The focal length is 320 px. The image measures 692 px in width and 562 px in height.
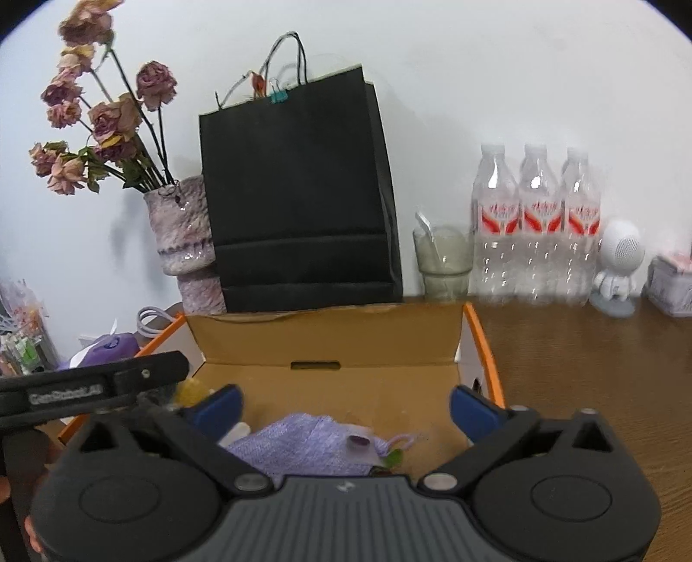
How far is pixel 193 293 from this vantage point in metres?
0.497

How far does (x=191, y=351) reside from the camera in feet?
1.199

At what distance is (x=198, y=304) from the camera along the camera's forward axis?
0.505 meters

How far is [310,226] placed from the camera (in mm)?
387

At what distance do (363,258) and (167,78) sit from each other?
360 millimetres

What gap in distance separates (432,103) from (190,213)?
39.2 centimetres

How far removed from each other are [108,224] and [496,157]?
864 mm

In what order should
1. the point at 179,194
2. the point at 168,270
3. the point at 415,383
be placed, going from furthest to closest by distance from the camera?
the point at 168,270 > the point at 179,194 > the point at 415,383

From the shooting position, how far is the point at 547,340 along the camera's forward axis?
0.332 meters

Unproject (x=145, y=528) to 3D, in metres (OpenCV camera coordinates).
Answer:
(-0.033, 0.036, 0.036)

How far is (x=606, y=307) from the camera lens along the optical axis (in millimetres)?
357

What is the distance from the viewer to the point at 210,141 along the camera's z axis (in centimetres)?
37.1

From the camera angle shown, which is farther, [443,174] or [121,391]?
[443,174]

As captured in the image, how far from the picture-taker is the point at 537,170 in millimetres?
342

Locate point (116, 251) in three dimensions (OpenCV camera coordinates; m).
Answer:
(-0.606, -0.157, 0.677)

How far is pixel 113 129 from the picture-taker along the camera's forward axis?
29.3 cm

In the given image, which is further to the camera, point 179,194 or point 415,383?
point 179,194

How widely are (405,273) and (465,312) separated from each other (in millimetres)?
209

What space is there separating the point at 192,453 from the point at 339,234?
1.117 ft

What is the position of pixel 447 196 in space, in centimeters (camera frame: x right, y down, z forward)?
(14.5, -16.6, 42.8)

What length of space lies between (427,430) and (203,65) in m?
0.649

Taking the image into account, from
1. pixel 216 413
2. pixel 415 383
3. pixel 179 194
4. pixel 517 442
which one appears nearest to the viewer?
pixel 517 442

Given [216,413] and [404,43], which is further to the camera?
[404,43]
